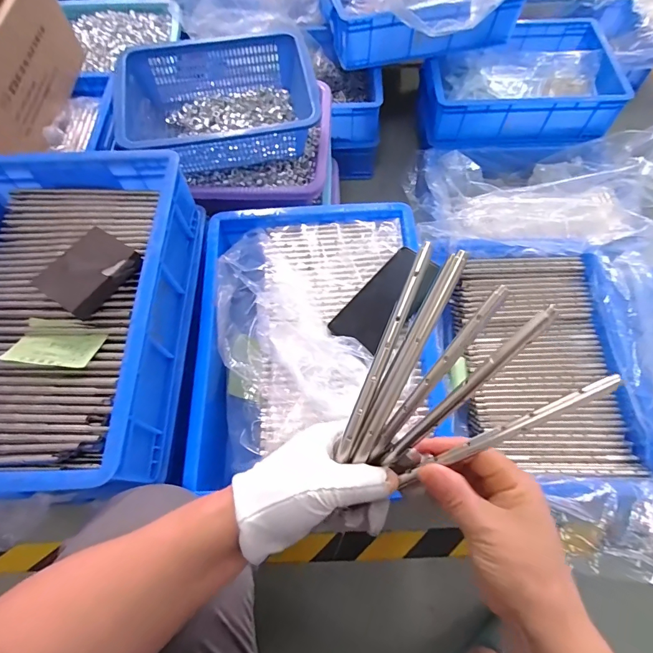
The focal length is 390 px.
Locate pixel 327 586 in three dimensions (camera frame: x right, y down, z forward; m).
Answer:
(0.002, 0.434, 0.658)

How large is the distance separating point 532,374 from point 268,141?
56.9cm

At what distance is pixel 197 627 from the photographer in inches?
12.38

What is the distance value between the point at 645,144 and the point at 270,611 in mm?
1083

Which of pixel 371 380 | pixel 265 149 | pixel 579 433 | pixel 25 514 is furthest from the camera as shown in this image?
pixel 265 149

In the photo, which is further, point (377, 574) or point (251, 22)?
point (251, 22)

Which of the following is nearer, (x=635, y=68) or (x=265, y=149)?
(x=265, y=149)

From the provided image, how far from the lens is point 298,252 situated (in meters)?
0.57

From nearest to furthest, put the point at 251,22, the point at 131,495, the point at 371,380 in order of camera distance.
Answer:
the point at 371,380, the point at 131,495, the point at 251,22

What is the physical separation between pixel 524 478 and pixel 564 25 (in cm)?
118.8

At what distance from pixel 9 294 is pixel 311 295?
1.190 ft

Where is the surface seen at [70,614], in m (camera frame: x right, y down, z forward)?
(-0.155, 0.174, 0.238)

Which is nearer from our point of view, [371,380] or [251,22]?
[371,380]

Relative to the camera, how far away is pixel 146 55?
0.66 meters

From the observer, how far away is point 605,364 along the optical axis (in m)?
0.62

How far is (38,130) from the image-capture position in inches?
24.63

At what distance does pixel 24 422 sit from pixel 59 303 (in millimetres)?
137

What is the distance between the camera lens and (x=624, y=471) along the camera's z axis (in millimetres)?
534

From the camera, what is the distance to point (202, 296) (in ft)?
1.75

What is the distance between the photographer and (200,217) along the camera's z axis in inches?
23.38

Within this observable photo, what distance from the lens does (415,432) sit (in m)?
0.26

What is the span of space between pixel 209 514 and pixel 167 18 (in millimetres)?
1118

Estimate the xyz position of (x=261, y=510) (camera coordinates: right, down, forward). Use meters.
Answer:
(-0.040, 0.113, 0.242)
